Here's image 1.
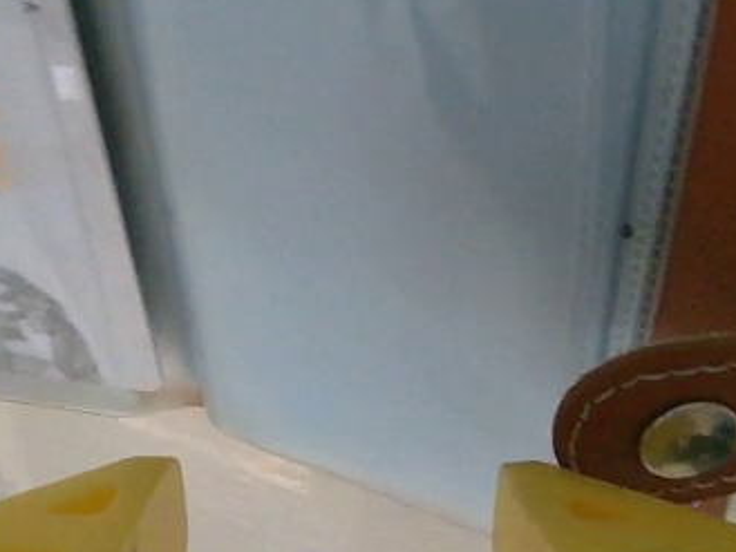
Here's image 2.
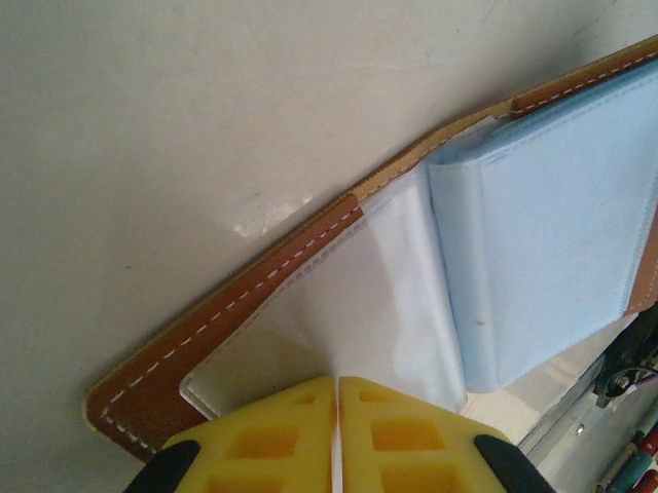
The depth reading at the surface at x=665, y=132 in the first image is 9.1 cm.
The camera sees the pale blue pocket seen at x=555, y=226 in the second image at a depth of 10.0 cm.
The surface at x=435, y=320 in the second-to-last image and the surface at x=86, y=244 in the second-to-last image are 5.2 cm apart.
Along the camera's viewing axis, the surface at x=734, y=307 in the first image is 10.2 cm out.
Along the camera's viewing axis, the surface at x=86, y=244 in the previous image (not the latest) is 12.8 cm out.
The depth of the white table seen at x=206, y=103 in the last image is 5.7 cm.
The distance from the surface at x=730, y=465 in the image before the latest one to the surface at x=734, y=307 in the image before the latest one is 1.9 cm.
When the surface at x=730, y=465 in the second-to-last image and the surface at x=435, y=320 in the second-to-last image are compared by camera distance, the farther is the surface at x=435, y=320 in the second-to-last image.
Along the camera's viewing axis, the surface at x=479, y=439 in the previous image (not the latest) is 12.9 cm out.
